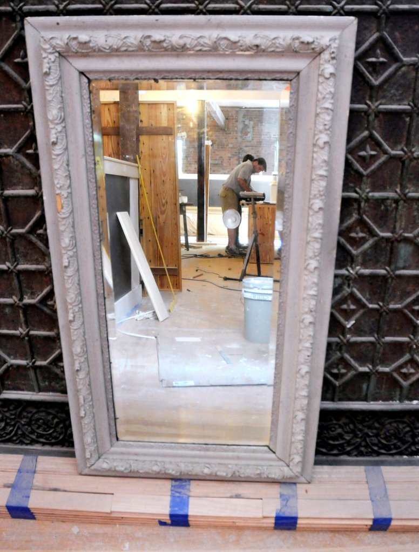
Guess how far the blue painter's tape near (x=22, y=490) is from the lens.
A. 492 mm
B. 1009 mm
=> B. 1009 mm
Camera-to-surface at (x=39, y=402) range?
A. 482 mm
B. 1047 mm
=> B. 1047 mm
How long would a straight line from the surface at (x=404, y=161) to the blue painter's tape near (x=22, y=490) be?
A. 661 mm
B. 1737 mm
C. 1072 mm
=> C. 1072 mm
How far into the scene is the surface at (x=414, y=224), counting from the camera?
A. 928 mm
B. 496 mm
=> A. 928 mm
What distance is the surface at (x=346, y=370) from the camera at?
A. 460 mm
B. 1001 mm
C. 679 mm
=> B. 1001 mm
